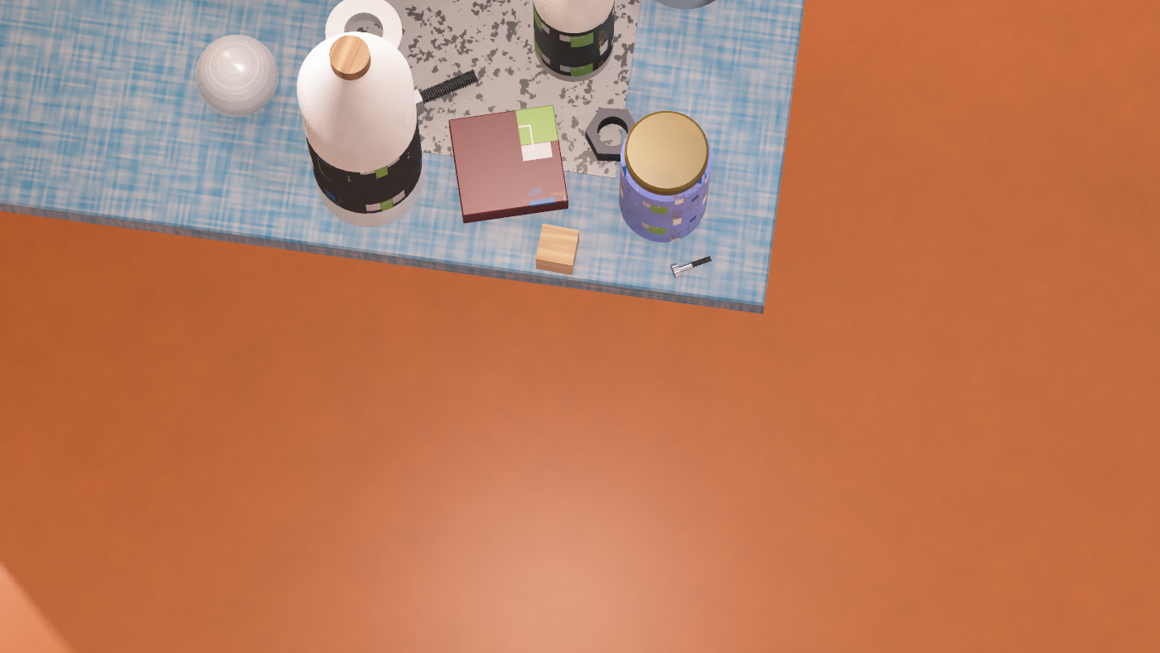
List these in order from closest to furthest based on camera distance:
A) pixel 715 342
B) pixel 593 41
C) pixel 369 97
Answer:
pixel 369 97 < pixel 593 41 < pixel 715 342

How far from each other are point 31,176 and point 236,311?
0.917 meters

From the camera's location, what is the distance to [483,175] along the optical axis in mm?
3259

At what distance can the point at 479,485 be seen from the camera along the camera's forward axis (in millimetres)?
4144

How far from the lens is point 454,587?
13.508 ft

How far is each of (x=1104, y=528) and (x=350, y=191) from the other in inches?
48.60

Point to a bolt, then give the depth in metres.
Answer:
[688, 266], 3.257 metres

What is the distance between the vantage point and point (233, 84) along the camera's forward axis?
3.237 m

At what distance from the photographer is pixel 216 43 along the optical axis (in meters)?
3.254

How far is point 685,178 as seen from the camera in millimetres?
3135

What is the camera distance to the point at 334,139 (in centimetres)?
304.8

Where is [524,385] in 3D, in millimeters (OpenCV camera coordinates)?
(-58, 61, 4170)

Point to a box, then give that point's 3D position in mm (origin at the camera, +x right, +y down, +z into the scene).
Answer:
(508, 164), at (-58, -130, 3262)

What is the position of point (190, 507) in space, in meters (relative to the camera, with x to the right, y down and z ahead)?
(-0.398, 0.185, 4.138)

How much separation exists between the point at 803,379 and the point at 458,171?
3.235ft

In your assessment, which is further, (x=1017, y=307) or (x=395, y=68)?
(x=1017, y=307)

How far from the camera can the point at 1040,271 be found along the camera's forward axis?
4.202 m

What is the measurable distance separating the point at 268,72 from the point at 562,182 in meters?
0.252

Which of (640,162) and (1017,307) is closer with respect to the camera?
(640,162)
